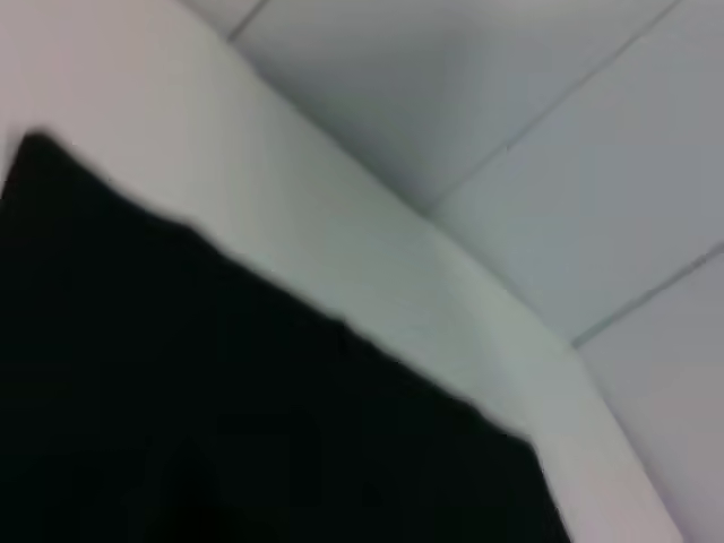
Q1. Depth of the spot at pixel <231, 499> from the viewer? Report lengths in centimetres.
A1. 32 centimetres

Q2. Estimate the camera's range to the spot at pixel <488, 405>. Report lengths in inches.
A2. 27 inches

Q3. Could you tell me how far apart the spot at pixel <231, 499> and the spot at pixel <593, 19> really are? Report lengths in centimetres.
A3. 76 centimetres

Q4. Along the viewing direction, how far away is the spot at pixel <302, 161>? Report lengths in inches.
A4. 29 inches

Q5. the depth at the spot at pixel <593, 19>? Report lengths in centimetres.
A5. 85 centimetres

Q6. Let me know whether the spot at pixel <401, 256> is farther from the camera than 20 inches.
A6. yes

